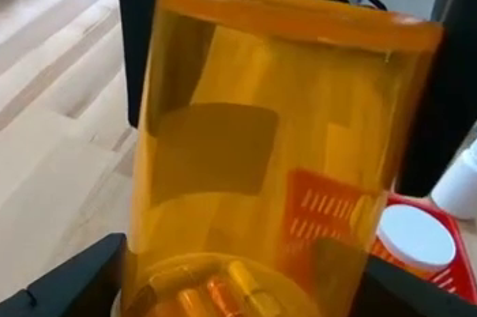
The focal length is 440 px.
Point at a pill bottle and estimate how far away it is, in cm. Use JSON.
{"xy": [285, 79], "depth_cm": 5.8}
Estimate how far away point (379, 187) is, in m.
0.065
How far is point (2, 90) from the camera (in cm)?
38.2
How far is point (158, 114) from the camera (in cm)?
6.6
